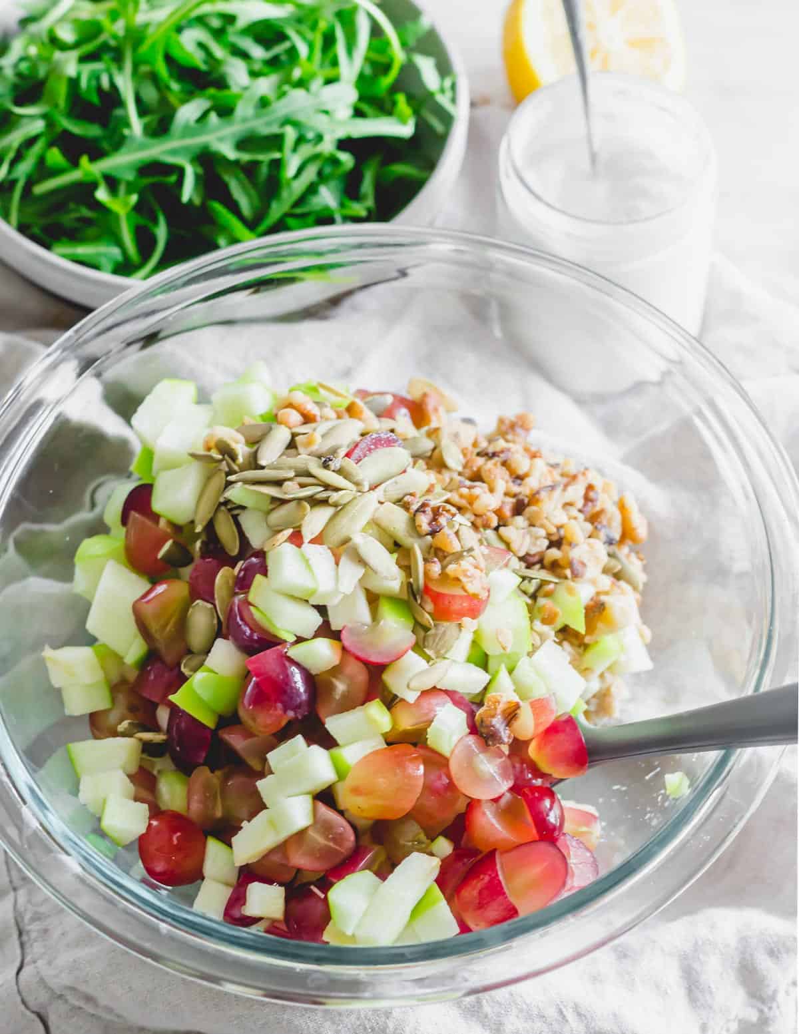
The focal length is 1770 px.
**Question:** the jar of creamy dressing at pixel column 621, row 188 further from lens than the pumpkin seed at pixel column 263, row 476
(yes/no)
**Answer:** Yes

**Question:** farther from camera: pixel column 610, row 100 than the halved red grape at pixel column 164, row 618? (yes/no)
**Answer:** Yes

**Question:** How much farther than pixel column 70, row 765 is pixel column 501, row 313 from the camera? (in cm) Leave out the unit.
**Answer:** 7.2

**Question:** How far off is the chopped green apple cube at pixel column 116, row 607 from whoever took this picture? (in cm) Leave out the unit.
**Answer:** 47.6

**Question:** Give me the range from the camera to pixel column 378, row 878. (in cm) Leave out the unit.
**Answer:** 43.8

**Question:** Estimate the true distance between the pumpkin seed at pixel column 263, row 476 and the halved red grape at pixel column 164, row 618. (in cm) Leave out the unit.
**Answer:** 4.5

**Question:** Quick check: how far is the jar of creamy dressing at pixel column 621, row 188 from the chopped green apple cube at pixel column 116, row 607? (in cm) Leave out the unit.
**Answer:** 21.0

